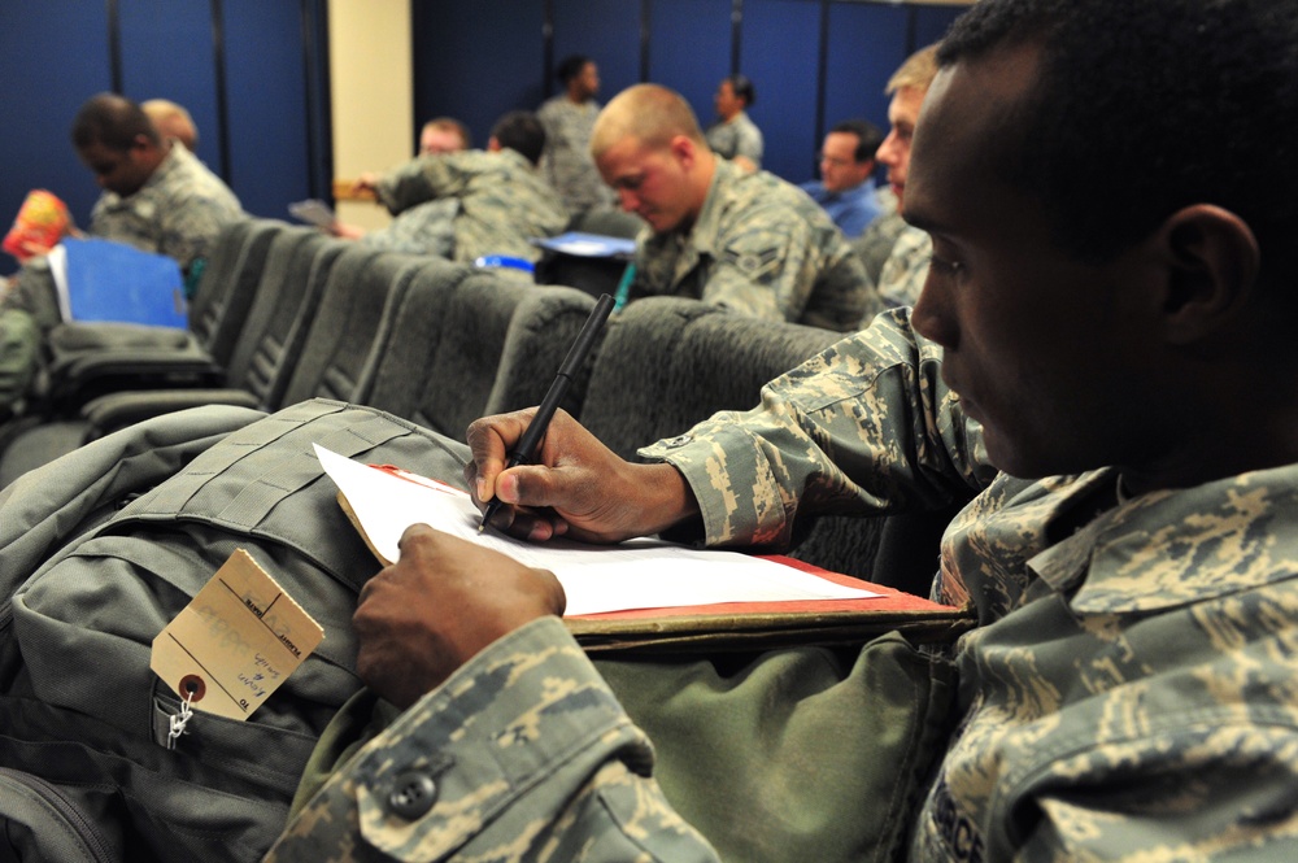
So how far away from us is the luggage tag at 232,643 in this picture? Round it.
88 cm
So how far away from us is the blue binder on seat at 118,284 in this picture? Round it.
271 cm
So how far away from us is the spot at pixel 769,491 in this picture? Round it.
106 cm
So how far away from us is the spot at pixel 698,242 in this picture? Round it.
242 cm
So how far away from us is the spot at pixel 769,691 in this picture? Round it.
85 cm
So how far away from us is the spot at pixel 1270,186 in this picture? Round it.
73 cm
